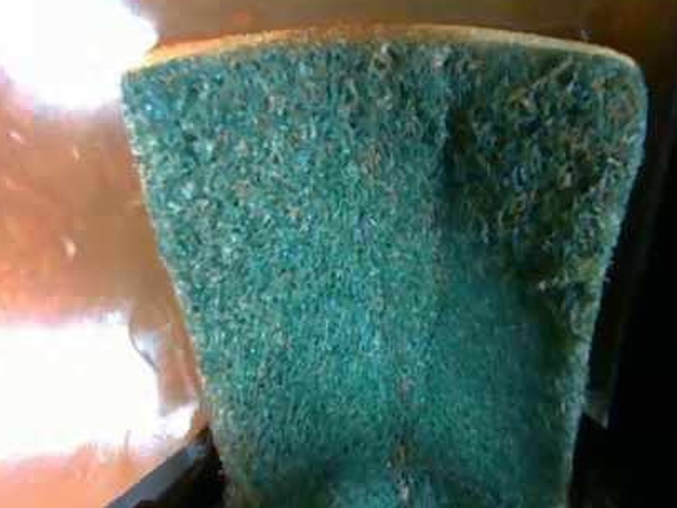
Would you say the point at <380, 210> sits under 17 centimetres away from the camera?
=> Yes
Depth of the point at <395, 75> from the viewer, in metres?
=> The point at <395, 75> sits about 0.062 metres away.
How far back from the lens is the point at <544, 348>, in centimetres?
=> Somewhere near 6.9 centimetres.
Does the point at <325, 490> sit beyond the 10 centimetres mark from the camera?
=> No
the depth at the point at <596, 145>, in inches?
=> That's 2.3 inches.
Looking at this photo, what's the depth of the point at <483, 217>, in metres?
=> Somewhere near 0.066 metres.
